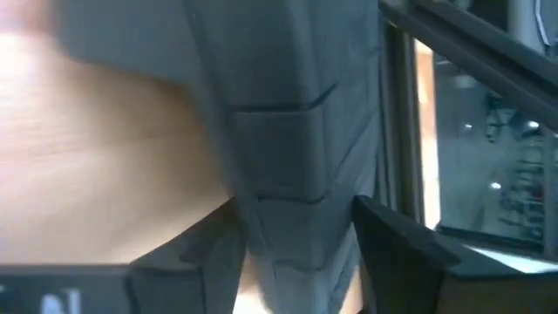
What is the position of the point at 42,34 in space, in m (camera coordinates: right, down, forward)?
(-0.070, -0.036, 0.084)

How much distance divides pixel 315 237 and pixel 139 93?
0.08 meters

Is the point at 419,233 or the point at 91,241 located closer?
the point at 419,233

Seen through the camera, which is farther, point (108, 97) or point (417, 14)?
point (417, 14)

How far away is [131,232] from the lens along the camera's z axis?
0.338 ft

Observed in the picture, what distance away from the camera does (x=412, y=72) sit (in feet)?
0.62

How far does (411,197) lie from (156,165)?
7.73 inches

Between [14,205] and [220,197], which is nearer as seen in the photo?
[14,205]

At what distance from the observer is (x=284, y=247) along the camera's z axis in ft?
0.30

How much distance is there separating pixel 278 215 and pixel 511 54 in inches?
5.19

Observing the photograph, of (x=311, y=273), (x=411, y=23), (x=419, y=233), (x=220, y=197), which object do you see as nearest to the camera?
(x=419, y=233)

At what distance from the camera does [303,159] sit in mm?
75

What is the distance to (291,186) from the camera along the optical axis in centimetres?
8.0

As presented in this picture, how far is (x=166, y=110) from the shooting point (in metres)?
0.11

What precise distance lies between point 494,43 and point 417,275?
0.414ft

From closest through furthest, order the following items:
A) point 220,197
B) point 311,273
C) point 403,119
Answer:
point 311,273, point 220,197, point 403,119

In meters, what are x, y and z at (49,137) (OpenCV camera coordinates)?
(-0.070, -0.006, 0.086)

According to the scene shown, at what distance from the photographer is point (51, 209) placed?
8.7 cm

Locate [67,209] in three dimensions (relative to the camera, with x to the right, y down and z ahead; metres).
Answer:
(-0.067, 0.017, 0.090)

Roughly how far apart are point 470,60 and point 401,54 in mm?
51

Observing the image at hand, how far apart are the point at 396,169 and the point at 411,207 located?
0.04 m

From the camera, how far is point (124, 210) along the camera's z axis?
0.10 metres

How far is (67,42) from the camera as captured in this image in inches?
3.22
